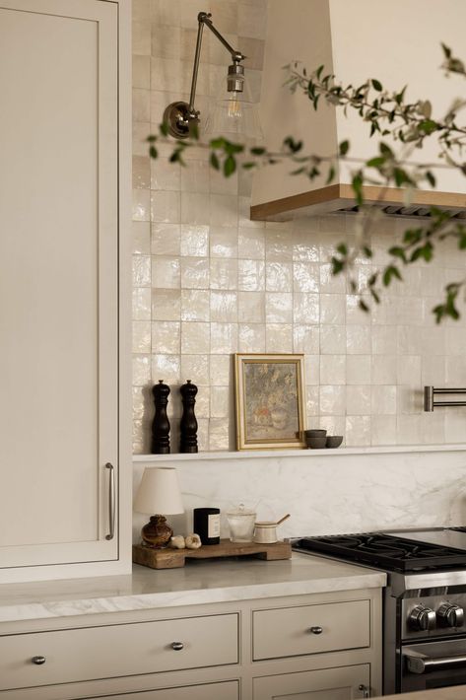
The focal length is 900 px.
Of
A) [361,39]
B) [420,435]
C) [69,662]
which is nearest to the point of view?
[69,662]

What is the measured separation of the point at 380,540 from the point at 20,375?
1.44 m

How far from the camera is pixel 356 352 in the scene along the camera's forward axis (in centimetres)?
342

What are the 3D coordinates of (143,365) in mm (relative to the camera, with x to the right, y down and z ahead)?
(-308, 52, 3100)

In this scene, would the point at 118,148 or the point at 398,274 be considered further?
the point at 118,148

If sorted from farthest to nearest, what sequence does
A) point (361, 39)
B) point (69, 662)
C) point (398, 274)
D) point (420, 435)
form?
point (420, 435)
point (361, 39)
point (69, 662)
point (398, 274)

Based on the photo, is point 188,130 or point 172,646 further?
point 188,130

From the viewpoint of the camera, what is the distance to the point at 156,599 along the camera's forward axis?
239cm

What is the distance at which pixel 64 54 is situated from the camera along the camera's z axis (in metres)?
2.58

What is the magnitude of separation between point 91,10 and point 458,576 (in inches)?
79.0

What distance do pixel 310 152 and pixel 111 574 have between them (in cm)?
145

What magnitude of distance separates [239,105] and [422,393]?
132cm

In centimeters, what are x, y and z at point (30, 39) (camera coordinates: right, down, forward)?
(-57, -87, 254)

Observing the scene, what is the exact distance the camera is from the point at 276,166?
3172 millimetres

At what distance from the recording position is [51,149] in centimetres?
256

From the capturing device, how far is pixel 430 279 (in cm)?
356

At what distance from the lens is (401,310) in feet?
11.5

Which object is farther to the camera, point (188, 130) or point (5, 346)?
point (188, 130)

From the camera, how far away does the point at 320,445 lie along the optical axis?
324cm

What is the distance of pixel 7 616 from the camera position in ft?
7.34

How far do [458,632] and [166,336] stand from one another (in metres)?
1.34

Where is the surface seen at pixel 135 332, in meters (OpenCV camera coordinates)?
(-0.33, -0.06, 3.09)

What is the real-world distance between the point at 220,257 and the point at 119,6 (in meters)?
0.93
